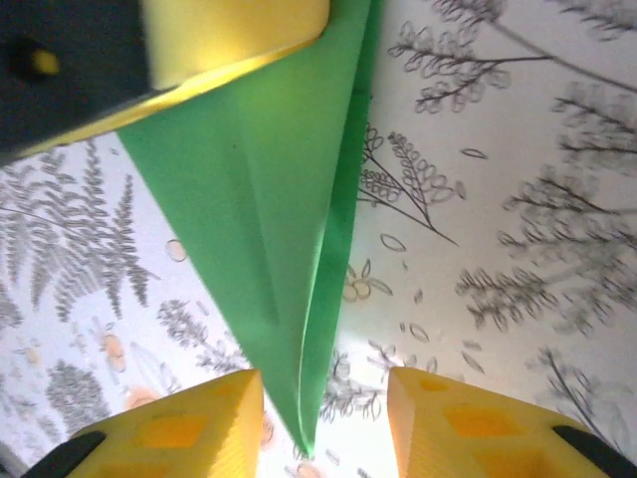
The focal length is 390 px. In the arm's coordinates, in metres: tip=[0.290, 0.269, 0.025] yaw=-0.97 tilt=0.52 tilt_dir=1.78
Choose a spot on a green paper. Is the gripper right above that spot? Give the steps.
Green paper: at (249, 166)
Going straight down, the gripper lands at: (354, 353)
Gap right in the image: about -0.030 m
Gap up in the image: about 0.051 m
Image right, in the arm's axes = (cos(yaw), sin(yaw)) = (cos(-0.97), sin(-0.97)) = (0.565, -0.825)
Image up, in the arm's axes = (-sin(yaw), cos(yaw)) = (0.825, 0.565)
Move = gap right * image right + gap up * image up = -0.030 * (0.565, -0.825) + 0.051 * (0.825, 0.565) = (0.025, 0.054) m
Goal = tip + move = (0.290, 0.269) + (0.025, 0.054) = (0.315, 0.323) m
Length of the move = sqrt(0.025^2 + 0.054^2) = 0.060 m
Lined up (within 0.02 m)? 0.060 >= 0.02, so no
